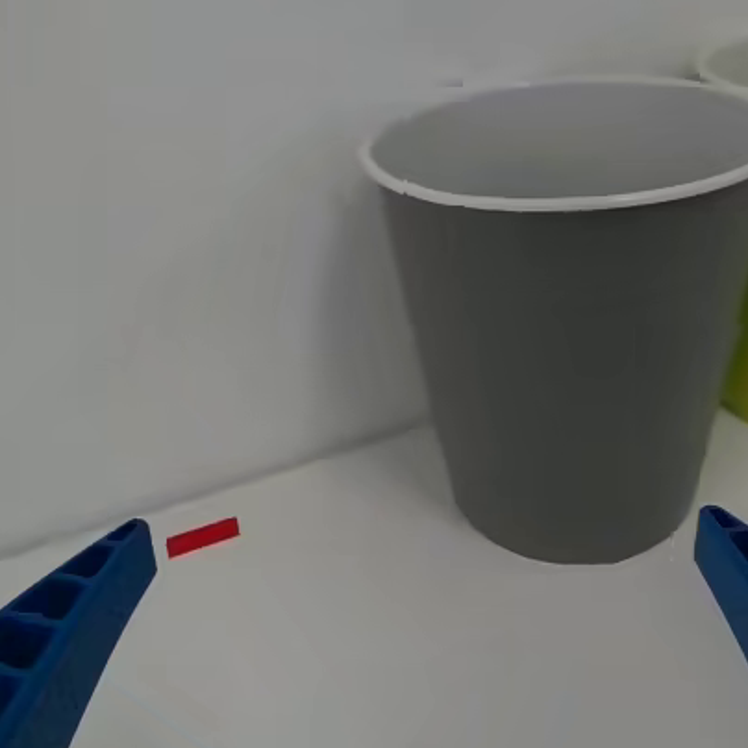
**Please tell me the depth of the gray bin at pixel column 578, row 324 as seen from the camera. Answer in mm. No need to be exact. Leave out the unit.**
315

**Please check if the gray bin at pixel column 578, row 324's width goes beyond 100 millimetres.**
yep

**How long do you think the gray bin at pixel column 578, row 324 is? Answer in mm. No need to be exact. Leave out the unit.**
279

